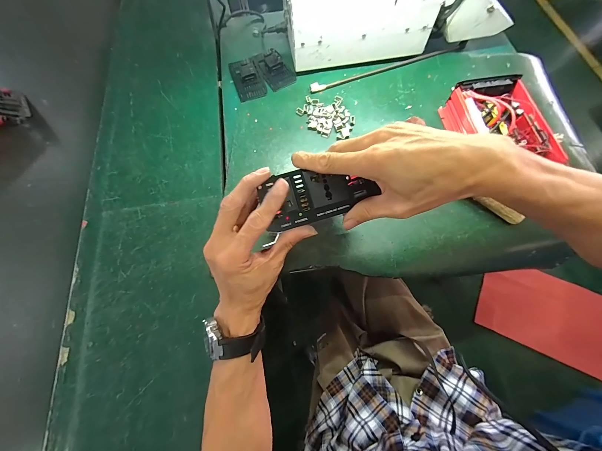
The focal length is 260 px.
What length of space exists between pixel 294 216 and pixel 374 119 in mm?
432

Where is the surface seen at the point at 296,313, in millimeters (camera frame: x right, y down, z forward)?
(-18, 383, 1124)

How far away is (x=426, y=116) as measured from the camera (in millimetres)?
595

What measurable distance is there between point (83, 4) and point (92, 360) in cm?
110.5

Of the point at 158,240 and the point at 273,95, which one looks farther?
the point at 273,95

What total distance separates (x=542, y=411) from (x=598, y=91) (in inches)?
74.45

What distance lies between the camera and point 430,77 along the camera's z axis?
632 mm

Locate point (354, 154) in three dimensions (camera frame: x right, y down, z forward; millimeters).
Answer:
(48, -64, 232)

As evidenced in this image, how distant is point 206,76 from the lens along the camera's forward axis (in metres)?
0.663

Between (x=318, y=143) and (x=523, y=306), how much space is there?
1250 mm

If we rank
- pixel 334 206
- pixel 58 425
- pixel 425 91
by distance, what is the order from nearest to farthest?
pixel 334 206, pixel 58 425, pixel 425 91

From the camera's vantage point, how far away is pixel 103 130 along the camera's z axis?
1.989ft

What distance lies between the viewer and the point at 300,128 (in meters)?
0.594

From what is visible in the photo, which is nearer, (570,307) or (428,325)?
(428,325)

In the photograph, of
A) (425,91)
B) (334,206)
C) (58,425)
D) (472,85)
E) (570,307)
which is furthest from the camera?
(570,307)

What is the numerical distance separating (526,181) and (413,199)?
0.085 metres

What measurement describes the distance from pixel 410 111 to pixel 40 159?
0.876 meters

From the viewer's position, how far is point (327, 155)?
0.248m

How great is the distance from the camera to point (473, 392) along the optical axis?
452 millimetres

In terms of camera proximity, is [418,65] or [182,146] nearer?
[182,146]

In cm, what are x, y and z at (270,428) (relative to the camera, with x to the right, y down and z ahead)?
(-3.9, 26.4, 33.6)

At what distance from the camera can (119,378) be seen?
0.424 meters

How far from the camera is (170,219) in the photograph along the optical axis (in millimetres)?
526
